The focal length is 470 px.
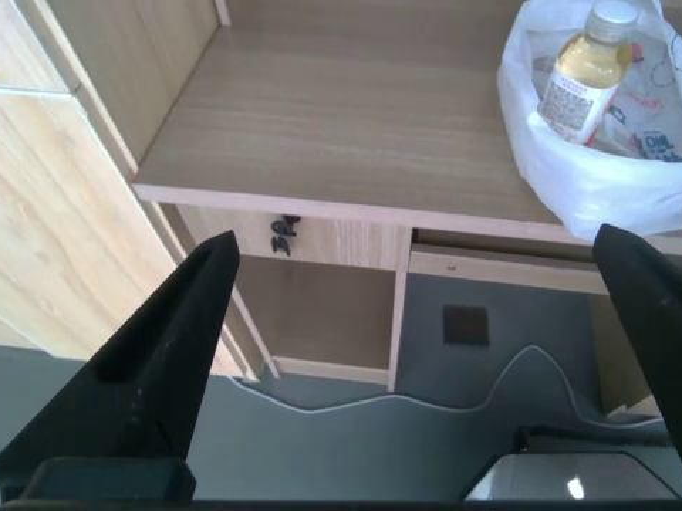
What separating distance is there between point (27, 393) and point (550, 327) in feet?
4.035

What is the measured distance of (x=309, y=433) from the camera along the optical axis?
39.53 inches

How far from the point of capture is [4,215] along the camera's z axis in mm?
609

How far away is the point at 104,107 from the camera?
46.2cm

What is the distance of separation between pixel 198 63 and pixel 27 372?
0.926 m

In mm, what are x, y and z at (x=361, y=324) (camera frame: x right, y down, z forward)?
(43, 149, 1009)

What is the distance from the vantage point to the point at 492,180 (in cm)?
49.6

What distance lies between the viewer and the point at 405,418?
39.75 inches

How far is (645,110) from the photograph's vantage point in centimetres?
53.3

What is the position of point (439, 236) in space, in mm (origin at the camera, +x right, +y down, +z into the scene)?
(119, -22, 568)

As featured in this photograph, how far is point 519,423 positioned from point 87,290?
0.863 metres

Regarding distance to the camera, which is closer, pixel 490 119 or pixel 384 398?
pixel 490 119

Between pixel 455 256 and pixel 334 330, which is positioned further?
pixel 334 330

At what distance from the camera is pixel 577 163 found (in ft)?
1.246

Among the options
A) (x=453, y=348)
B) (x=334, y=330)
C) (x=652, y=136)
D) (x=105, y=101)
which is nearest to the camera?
(x=105, y=101)

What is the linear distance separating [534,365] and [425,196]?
0.746 metres

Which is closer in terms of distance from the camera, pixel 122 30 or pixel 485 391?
pixel 122 30

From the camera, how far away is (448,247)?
22.20 inches

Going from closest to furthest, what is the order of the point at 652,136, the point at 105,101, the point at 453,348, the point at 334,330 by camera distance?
1. the point at 105,101
2. the point at 652,136
3. the point at 334,330
4. the point at 453,348

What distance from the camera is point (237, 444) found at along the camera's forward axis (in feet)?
3.278

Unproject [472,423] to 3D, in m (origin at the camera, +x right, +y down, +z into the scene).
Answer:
(0.281, 0.363, 0.994)

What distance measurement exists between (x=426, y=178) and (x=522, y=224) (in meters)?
0.109

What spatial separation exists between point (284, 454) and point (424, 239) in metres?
0.636
